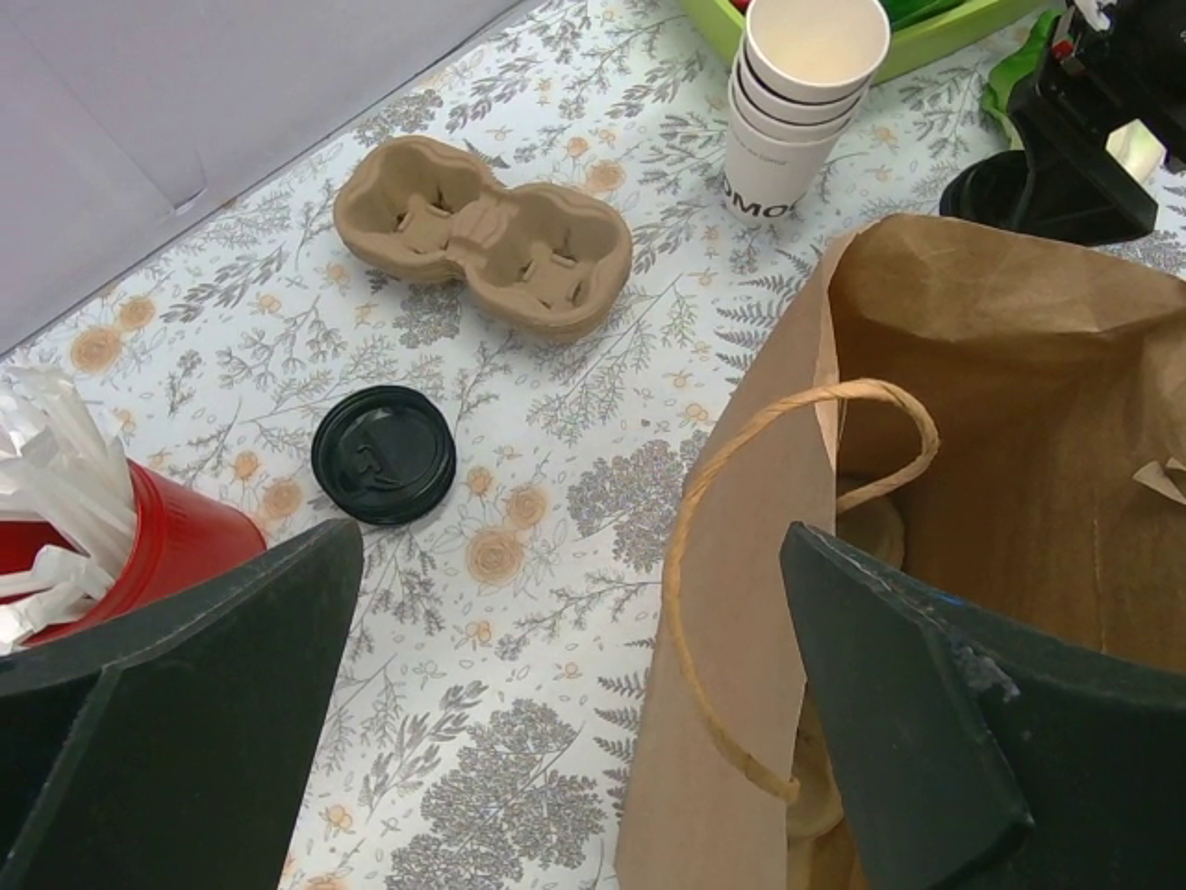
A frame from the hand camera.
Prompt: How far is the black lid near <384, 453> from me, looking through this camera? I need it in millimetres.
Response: 492 millimetres.

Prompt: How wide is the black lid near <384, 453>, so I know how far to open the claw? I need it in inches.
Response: 3.8 inches.

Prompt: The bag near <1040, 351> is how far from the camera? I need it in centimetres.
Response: 26.3 centimetres.

